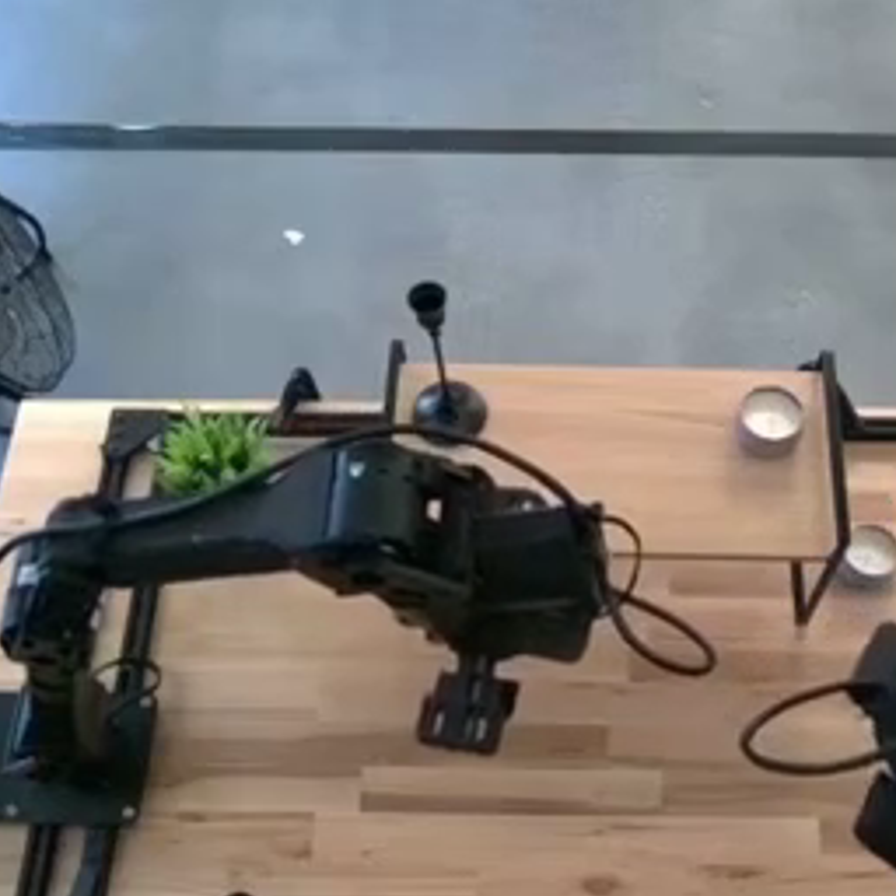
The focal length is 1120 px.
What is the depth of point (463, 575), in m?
0.605
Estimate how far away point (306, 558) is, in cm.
58.4
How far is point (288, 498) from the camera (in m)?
0.591
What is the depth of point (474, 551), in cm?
61.2
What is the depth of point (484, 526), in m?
0.616
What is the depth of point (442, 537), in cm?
61.2
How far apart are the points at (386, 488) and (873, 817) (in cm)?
33.8
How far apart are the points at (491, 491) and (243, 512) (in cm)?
20.1
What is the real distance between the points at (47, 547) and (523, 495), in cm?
29.4
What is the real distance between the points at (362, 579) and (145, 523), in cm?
13.4
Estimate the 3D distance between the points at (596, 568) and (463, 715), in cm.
14.5
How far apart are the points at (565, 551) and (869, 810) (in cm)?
24.0
